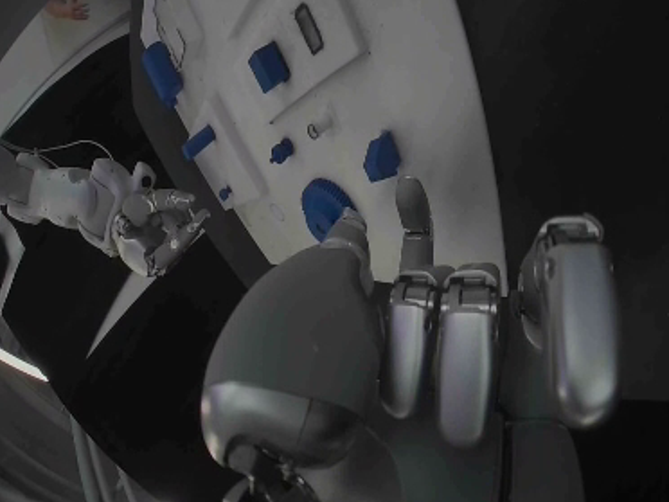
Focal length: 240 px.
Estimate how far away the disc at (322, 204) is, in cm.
20.5
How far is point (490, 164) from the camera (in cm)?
12.5
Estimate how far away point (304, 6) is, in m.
0.108
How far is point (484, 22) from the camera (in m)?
0.090
